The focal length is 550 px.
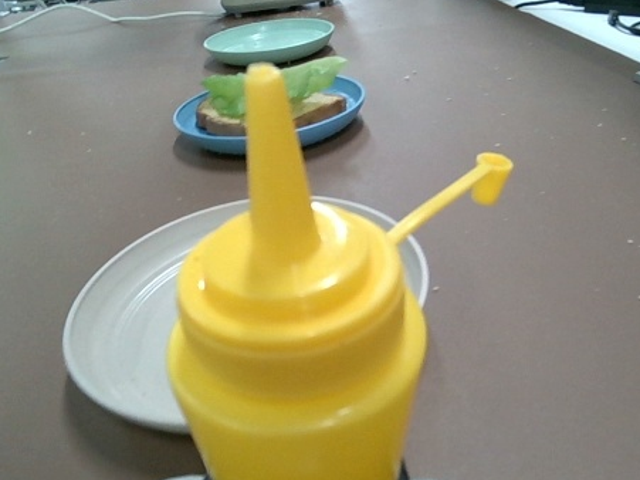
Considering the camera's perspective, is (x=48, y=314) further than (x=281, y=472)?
Yes

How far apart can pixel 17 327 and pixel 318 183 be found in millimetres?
241

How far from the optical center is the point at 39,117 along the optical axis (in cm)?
71.8

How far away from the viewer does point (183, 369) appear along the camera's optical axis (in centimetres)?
8.1

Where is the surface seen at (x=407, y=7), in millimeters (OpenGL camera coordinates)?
(170, 446, -1058)

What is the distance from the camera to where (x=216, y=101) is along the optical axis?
58.5cm

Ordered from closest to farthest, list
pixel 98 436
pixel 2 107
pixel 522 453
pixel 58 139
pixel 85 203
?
pixel 522 453
pixel 98 436
pixel 85 203
pixel 58 139
pixel 2 107

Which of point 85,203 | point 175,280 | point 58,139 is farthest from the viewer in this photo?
point 58,139

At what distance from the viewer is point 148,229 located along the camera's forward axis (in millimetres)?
434

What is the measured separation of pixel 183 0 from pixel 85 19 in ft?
0.782

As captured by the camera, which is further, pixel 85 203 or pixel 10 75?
pixel 10 75

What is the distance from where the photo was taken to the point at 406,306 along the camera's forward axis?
8.4cm

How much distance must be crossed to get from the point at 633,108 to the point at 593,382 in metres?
0.383

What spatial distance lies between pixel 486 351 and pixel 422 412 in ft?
0.171

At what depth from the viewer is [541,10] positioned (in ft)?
3.012

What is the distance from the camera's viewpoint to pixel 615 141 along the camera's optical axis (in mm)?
469

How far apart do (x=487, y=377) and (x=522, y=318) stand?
0.049 m

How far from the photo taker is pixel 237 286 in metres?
0.074

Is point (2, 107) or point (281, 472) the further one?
point (2, 107)

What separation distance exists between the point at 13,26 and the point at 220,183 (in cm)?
112.7

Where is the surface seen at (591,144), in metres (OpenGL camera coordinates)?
(0.238, 0.084, -0.469)

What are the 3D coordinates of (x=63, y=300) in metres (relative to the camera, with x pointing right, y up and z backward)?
(-0.167, -0.040, -0.367)

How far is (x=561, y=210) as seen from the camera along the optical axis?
38.3 cm
